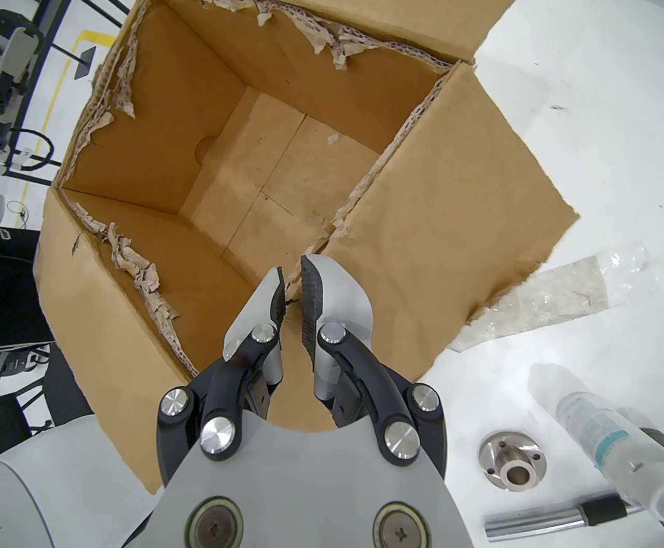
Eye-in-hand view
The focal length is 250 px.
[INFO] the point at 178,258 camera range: 27.8cm
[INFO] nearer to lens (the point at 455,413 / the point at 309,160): the point at 455,413
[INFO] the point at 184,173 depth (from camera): 35.9cm
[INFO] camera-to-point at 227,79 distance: 31.3cm
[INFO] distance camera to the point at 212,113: 33.1cm
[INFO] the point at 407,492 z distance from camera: 5.0cm
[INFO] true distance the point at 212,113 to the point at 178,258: 20.7cm
